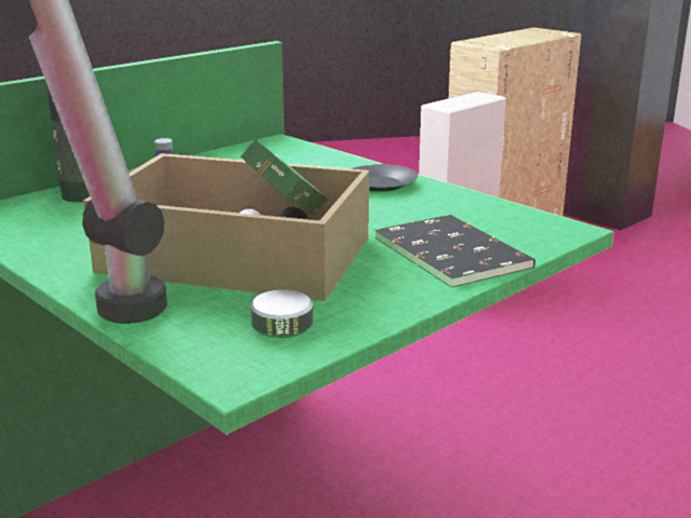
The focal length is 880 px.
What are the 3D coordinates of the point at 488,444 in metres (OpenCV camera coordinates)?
(0.353, 0.457, 2.188)

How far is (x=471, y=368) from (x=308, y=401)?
492 millimetres

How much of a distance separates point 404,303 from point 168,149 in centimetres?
56.5

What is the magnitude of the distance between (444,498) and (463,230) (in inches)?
30.16

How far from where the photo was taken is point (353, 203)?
1.387 metres

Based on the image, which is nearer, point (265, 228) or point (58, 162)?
point (265, 228)

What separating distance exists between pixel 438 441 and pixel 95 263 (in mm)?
1125

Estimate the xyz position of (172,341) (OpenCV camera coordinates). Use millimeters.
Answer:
(-230, 110, 1172)

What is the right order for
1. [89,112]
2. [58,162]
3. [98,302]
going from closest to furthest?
[89,112]
[98,302]
[58,162]

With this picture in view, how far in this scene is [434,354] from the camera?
8.538 feet

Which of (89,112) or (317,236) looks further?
(317,236)

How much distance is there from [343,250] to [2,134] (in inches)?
29.42

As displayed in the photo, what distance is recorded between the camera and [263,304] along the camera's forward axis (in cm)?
119.5

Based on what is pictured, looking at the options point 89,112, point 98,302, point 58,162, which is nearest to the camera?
point 89,112

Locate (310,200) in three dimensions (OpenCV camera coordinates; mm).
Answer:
(-56, -94, 1411)

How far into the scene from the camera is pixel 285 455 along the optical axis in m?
2.141

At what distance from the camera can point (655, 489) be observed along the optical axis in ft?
6.649

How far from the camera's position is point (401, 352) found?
8.577 ft

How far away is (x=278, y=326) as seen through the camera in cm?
117.1

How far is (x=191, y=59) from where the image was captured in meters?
1.907

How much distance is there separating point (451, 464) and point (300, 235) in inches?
41.40

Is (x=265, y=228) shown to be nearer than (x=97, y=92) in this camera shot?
No

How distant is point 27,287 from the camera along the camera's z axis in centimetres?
135.7
